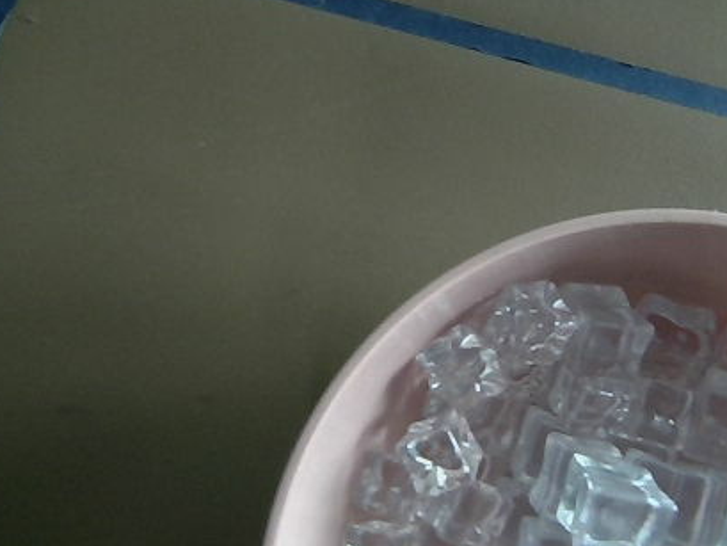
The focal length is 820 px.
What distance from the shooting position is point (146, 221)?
0.311 meters

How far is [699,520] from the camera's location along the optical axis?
9.06 inches

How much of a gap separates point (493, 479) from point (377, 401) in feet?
0.139

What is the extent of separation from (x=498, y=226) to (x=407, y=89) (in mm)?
62

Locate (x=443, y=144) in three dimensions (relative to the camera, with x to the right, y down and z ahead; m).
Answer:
(0.030, -0.048, 0.304)

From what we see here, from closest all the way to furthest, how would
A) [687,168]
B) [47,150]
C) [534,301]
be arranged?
[534,301] → [687,168] → [47,150]

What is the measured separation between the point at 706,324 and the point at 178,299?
0.184 m

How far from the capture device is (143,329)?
0.308 meters

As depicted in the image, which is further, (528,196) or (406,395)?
(528,196)

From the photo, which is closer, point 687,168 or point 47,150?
point 687,168

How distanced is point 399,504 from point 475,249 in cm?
9.9

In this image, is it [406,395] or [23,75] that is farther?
[23,75]

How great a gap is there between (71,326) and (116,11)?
119 mm

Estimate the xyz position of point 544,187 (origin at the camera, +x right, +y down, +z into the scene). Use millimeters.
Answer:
(67, -32, 300)

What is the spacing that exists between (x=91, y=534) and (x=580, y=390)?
183 mm

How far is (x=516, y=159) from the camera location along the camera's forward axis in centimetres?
30.1

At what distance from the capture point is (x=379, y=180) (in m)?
0.305

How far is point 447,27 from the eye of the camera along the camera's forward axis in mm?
307

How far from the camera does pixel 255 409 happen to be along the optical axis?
0.302m

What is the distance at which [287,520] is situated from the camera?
0.202 m

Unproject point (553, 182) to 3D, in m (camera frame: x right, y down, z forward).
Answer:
(0.070, -0.034, 0.300)

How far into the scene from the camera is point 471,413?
0.806 feet

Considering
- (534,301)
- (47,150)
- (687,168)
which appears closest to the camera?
(534,301)
